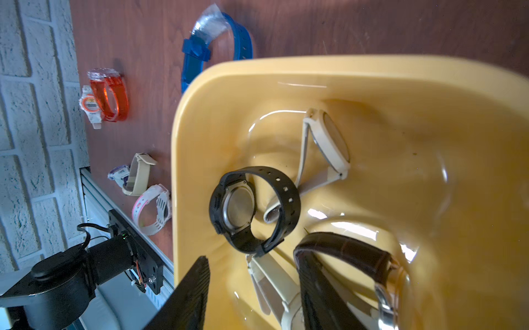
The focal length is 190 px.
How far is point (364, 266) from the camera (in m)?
0.095
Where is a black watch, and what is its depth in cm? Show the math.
Position in the image: (232, 202)
Edges: (221, 178), (288, 234)
Apparent size = sqrt((288 - 221)^2 + (234 - 178)^2) = 87 px
Real size ≈ 6.1 cm
Distance from the camera = focal length * real size / apparent size = 190 * 6.1 / 87 = 13.3 cm
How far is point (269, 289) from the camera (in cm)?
15.4
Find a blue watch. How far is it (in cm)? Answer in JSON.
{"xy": [213, 23], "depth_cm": 15.0}
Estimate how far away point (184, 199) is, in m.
0.135
